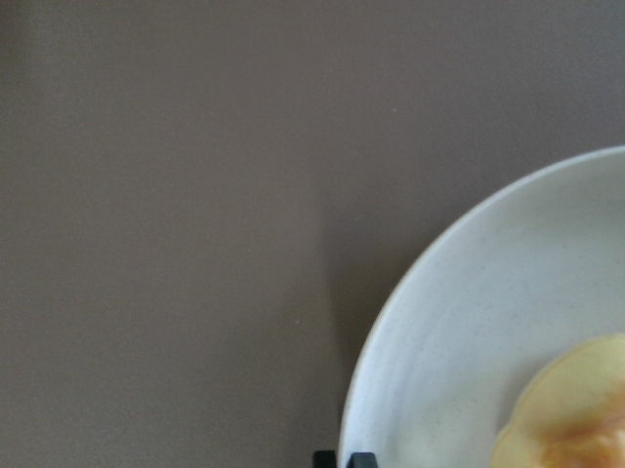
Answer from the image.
how far away is the spot at (437, 81) from the camera in this shot
6.4 inches
How far is the spot at (261, 196) from where the picture was taken?
6.4 inches
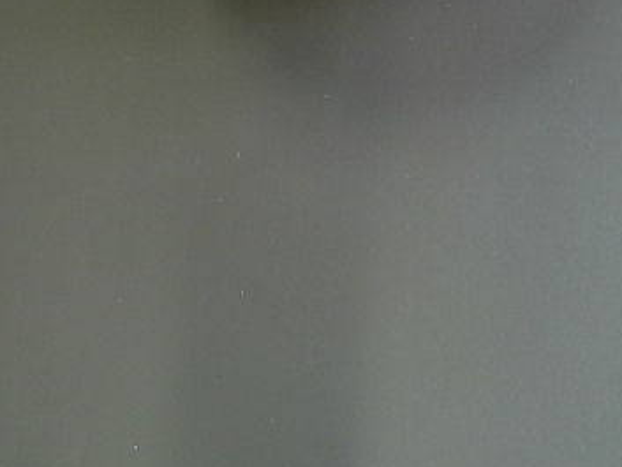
how far away is the spot at (88, 117) from the camera in this shot
16.5 inches
How far is the spot at (333, 187) from where the picture was taken?
15.9 inches
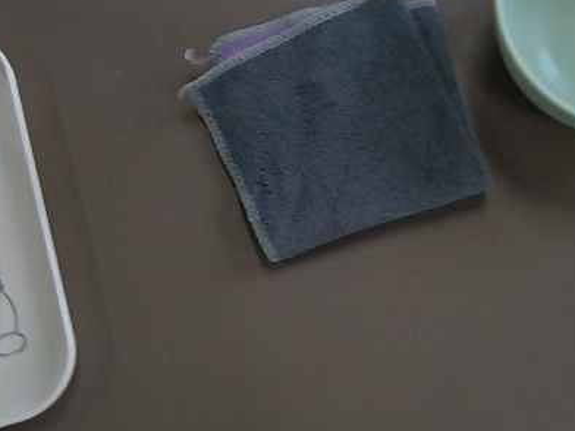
how far away is the spot at (118, 170) from the camera in this shot
14.8 inches
How far is the spot at (316, 389) from where the picture was taken?
13.5 inches
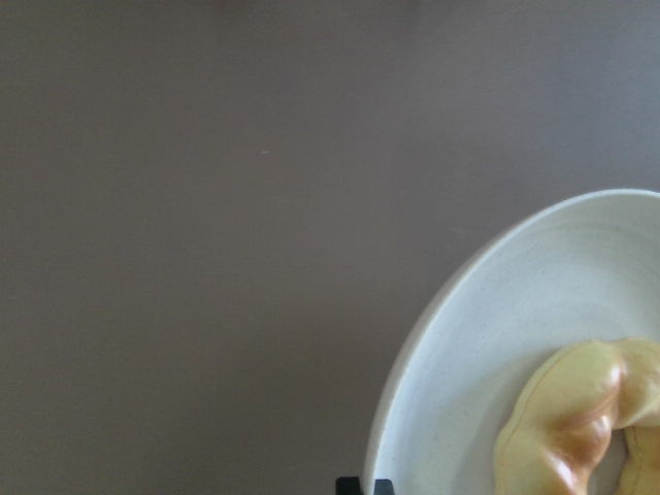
how far away is the spot at (434, 429) from the camera in this shot
6.2 inches
How far is the spot at (334, 187) from where the picture was taken?
8.3 inches
